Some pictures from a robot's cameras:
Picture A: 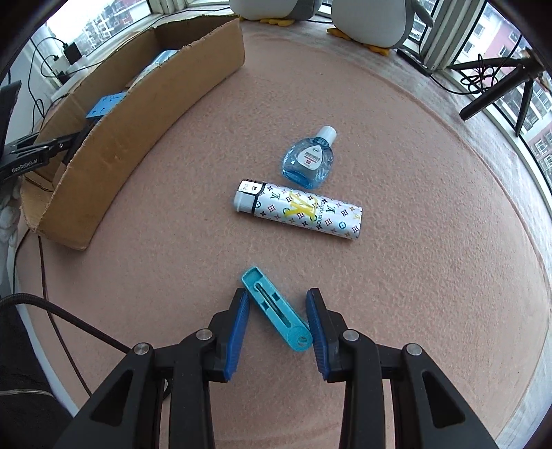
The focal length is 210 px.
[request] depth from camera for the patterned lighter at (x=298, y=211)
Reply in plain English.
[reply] It's roughly 12.8 cm from the lens.
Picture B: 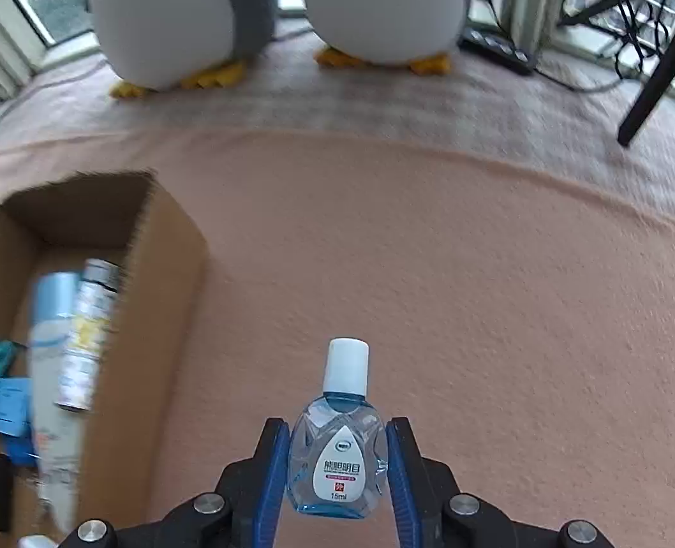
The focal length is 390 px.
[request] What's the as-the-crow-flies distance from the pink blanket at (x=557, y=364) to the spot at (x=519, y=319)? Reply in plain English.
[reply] Just about 2.9 cm.
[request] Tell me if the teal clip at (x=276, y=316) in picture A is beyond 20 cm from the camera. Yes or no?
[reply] No.
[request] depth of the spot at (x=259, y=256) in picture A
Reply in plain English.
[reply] Somewhere near 13.2 cm.
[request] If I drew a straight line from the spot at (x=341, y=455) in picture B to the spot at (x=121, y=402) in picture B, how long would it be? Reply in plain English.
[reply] 9.7 cm
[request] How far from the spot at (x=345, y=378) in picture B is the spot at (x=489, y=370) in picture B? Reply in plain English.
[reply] Just about 8.7 cm.
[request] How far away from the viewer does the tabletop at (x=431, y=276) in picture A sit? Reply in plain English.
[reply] About 12.7 cm from the camera.
